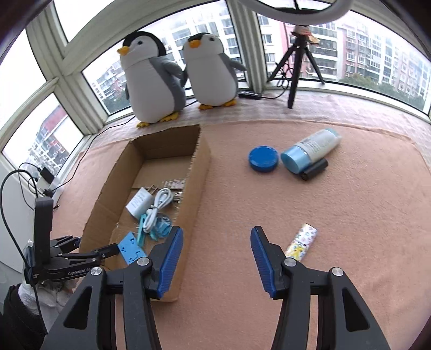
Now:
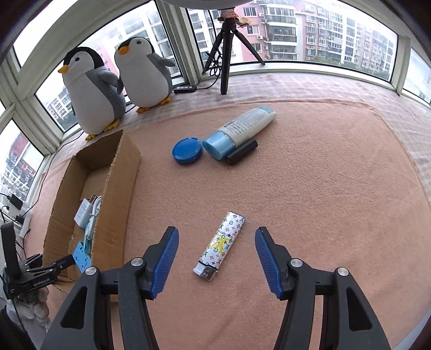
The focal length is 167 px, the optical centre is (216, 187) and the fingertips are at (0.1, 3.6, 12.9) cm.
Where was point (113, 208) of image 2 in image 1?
[189, 204]
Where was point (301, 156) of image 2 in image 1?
[360, 182]
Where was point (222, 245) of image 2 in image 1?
[298, 254]
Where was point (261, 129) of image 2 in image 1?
[329, 150]
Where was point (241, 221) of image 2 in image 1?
[315, 233]
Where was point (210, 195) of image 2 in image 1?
[286, 206]
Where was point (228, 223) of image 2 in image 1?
[304, 234]
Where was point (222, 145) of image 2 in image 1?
[301, 160]
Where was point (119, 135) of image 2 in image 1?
[197, 129]
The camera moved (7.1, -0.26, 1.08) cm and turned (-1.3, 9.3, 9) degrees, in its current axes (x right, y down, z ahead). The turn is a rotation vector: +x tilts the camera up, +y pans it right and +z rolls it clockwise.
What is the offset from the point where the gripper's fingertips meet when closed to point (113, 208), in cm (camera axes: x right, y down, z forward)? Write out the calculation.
In image 1: (189, 204)
Lens distortion: too large to triangulate
Estimated depth ≈ 18.4 cm
Right of the camera ≈ -13.3 cm
Down from the camera ≈ 2.8 cm
From the fingertips = (right, down, depth) - fingertips = (-13.3, 2.8, 18.4) - (0.1, 3.6, 12.9) = (-13.4, -0.8, 5.5) cm
Between the fingers? no
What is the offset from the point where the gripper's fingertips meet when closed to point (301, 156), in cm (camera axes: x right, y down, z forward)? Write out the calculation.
In image 1: (360, 182)
Lens distortion: too large to triangulate
Estimated depth ≈ 21.8 cm
Right of the camera ≈ 12.4 cm
Down from the camera ≈ -4.4 cm
From the fingertips = (right, down, depth) - fingertips = (12.4, -4.4, 21.8) - (0.1, 3.6, 12.9) = (12.3, -8.0, 8.9) cm
Between the fingers? no
